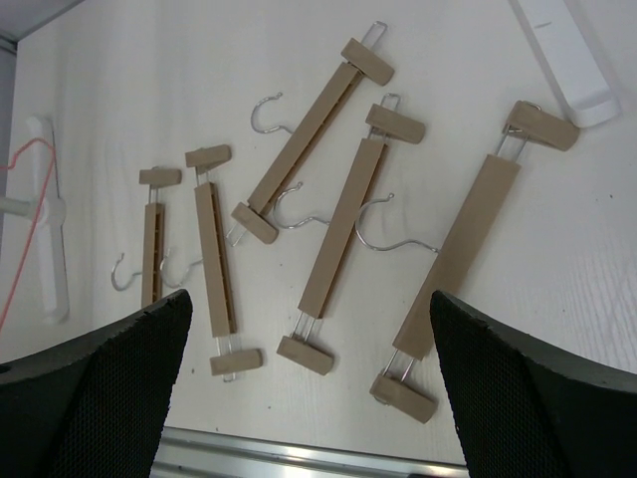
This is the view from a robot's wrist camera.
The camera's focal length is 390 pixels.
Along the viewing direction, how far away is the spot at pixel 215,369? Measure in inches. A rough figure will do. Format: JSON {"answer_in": 17}
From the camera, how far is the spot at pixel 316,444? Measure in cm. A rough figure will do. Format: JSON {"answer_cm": 39}
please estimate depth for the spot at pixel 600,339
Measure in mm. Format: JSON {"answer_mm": 296}
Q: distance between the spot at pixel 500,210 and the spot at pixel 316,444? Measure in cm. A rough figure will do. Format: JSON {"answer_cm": 29}
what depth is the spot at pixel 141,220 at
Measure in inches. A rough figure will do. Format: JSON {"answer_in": 22}
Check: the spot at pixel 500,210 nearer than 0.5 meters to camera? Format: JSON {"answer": true}
